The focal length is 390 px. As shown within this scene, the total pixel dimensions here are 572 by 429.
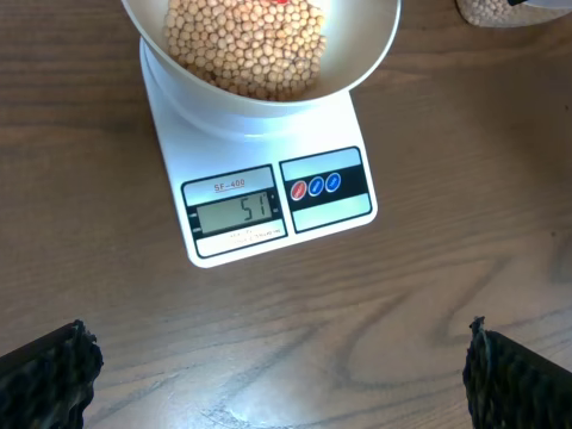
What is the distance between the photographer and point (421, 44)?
363mm

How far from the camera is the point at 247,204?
28.0 cm

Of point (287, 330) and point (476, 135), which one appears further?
point (476, 135)

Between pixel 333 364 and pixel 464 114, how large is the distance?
257 mm

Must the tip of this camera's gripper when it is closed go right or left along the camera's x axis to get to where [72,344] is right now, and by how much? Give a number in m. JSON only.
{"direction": "left", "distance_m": 0.047}

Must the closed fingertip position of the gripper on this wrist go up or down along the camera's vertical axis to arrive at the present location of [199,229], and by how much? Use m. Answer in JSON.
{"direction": "up", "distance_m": 0.024}

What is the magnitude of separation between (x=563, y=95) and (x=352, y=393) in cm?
37.0

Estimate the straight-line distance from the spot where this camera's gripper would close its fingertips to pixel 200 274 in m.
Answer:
0.198

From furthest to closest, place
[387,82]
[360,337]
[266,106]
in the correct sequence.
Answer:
[387,82] → [360,337] → [266,106]

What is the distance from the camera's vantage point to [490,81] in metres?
0.379

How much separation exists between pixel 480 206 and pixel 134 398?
326mm

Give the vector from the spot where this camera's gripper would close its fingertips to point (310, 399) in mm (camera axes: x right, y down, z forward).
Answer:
(20, 106, 197)

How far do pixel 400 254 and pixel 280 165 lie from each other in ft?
0.424

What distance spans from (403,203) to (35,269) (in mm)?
284

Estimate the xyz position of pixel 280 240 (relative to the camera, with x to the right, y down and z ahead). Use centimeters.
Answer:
(-0.4, 1.9, 28.8)

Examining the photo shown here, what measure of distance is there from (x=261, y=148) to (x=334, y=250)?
0.100 m

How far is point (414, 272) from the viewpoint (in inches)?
12.92

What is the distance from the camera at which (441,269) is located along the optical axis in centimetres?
33.5

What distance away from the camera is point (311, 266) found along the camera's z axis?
12.04 inches

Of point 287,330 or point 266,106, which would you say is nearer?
point 266,106

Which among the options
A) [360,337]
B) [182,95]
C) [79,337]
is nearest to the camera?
[79,337]

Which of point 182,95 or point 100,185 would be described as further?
point 100,185

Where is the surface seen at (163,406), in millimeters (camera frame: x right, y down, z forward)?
(-84, 133, 265)

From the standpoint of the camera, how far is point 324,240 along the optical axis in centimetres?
31.2

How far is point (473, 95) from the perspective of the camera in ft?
1.217

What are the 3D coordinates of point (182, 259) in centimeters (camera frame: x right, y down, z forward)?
(-7.5, 3.2, 28.1)

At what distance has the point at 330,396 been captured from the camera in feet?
0.971
